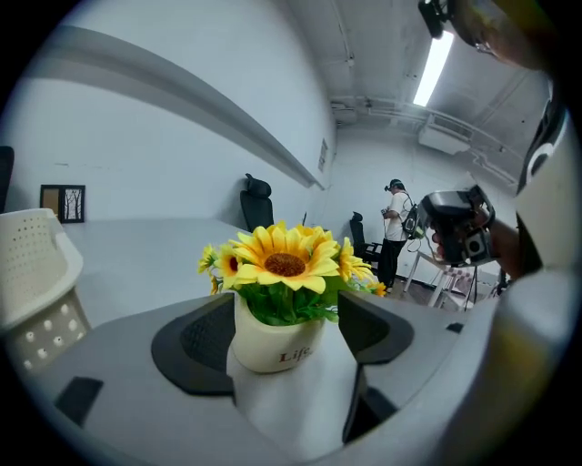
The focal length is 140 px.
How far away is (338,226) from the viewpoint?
9.014 feet

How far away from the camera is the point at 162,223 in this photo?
1.720ft

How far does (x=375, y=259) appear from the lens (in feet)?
6.65

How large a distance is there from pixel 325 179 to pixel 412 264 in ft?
8.12

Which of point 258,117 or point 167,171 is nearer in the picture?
point 167,171

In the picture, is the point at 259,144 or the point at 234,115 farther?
the point at 259,144

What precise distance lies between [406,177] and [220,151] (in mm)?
3068

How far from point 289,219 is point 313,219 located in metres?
0.95

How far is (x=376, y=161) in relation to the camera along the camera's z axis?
7.544 ft

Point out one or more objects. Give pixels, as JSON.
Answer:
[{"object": "white pot", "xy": [272, 344]}]

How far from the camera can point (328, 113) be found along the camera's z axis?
1.91 metres

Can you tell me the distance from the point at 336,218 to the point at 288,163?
1.67 m

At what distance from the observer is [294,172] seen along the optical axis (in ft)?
5.71

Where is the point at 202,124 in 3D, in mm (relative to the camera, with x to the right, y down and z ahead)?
(-505, -615, 603)

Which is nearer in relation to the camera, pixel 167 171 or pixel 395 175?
pixel 167 171

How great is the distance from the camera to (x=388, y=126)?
2.05 meters

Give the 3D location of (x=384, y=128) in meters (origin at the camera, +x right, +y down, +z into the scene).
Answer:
(1.958, -2.080, 2.109)

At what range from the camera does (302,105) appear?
1.18m
